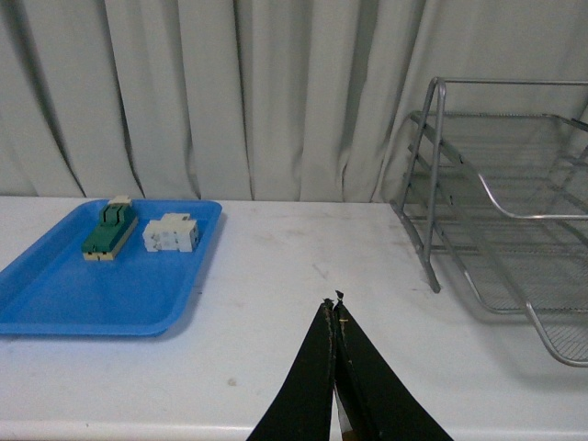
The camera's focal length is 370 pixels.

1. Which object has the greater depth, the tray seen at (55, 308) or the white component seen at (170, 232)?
The white component
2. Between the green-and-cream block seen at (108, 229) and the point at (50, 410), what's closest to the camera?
The point at (50, 410)
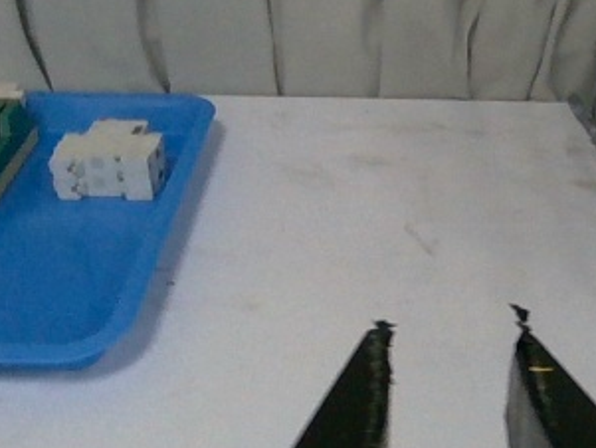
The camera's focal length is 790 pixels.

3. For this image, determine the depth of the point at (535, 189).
614 millimeters
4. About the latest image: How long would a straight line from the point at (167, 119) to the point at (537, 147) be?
322 millimeters
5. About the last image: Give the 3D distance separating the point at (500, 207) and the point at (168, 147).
277 millimeters
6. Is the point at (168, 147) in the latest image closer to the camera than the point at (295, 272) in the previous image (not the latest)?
No
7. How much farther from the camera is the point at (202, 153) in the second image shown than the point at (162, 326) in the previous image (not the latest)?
272 millimeters
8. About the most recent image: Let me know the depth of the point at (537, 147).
668 millimeters
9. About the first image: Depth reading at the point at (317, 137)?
648 millimeters
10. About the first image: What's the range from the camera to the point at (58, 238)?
578 millimeters
